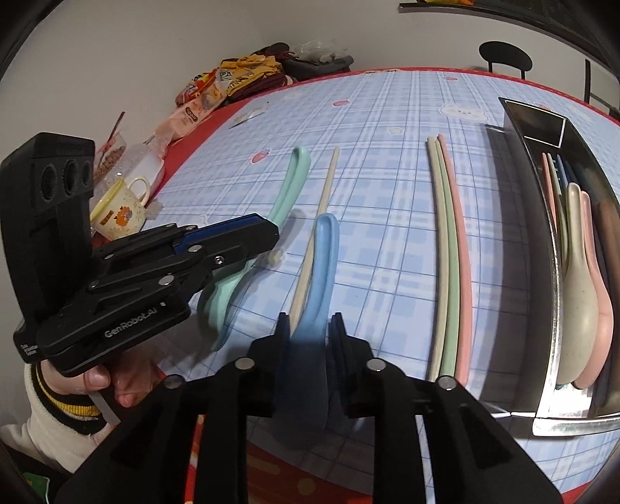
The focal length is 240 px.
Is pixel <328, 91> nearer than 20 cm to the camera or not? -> nope
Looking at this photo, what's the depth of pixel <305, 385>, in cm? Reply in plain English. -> Roughly 12 cm from the viewpoint.
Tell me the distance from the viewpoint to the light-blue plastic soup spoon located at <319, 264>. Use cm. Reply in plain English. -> About 16 cm.
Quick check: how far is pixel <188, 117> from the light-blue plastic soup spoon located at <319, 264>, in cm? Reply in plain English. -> Just about 74 cm.
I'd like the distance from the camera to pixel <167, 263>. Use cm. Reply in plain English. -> Depth: 10 cm.
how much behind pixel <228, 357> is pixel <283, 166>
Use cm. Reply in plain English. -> I'd say 11 cm.
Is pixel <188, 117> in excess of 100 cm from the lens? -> nope
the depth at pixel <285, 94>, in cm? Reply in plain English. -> About 46 cm from the camera.
